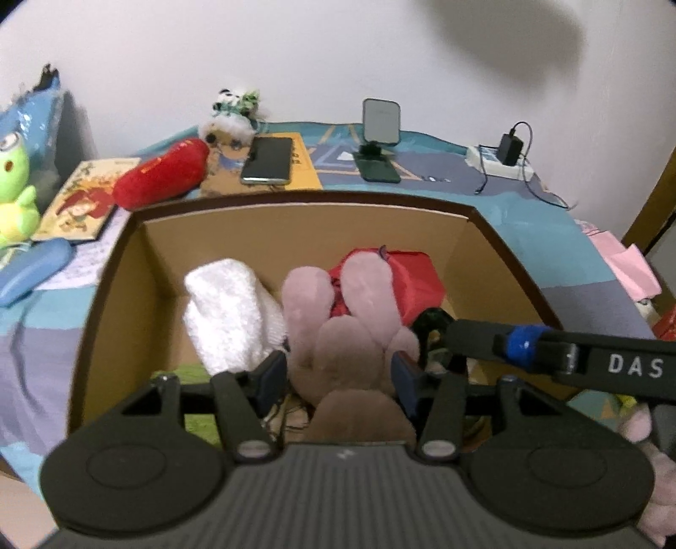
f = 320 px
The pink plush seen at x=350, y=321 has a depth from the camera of 21.5 centimeters.
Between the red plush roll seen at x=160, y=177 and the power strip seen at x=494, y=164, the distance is 64.6 centimeters.
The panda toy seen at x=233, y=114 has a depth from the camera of 46.5 centimeters.
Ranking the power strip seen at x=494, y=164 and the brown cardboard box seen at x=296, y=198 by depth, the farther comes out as the power strip.
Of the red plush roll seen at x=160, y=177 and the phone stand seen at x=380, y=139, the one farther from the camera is the phone stand.
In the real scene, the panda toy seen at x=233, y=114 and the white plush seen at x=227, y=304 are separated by 42.2 centimeters, point to point.
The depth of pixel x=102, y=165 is 40.9 centimeters.
